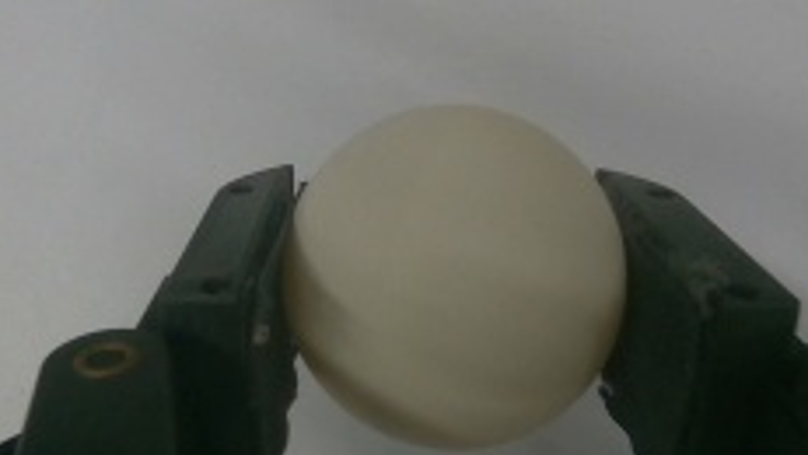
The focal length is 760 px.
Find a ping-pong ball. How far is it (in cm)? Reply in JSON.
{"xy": [452, 250], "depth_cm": 8.1}
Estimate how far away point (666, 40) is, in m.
0.171
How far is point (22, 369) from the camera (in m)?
0.158
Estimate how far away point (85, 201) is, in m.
0.171
